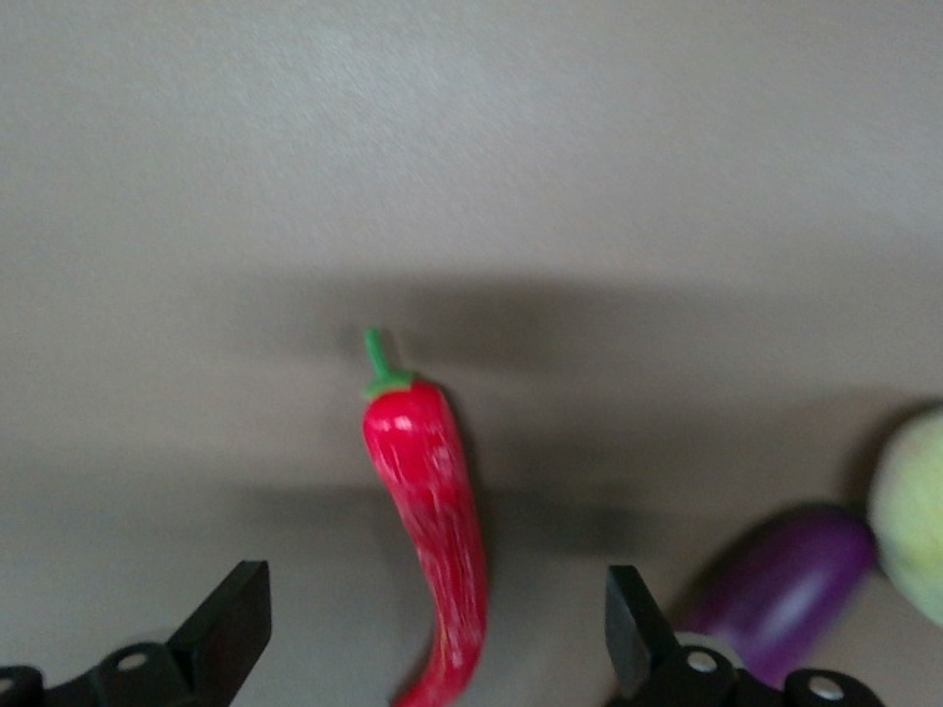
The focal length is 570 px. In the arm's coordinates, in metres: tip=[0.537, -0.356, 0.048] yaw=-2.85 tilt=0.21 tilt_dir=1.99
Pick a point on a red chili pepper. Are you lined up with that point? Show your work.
Red chili pepper: at (430, 514)
Spot straight below the gripper: (443, 512)
Offset right in the image: about -0.003 m
Offset up in the image: about -0.001 m
Image right, in the arm's axes = (cos(yaw), sin(yaw)) = (cos(-2.85), sin(-2.85)) = (-0.958, -0.287)
Image up, in the arm's axes = (-sin(yaw), cos(yaw)) = (0.287, -0.958)
Move = offset right * image right + offset up * image up = -0.003 * (-0.958, -0.287) + (-0.001) * (0.287, -0.958) = (0.003, 0.002) m
Goal = tip + move = (0.537, -0.356) + (0.003, 0.002) = (0.540, -0.354) m
Length of the move = sqrt(0.003^2 + 0.002^2) = 0.004 m
Lined up (within 0.02 m)? 0.004 < 0.02, so yes
